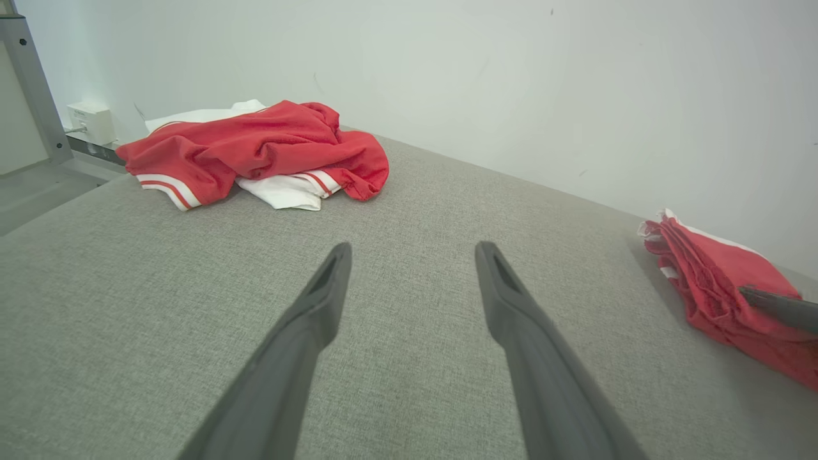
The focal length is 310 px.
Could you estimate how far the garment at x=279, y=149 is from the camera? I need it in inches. 10.2 inches from the camera.
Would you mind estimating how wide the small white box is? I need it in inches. Looks like 3.7 inches.
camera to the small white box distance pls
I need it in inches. The camera is 28.0 inches from the small white box.
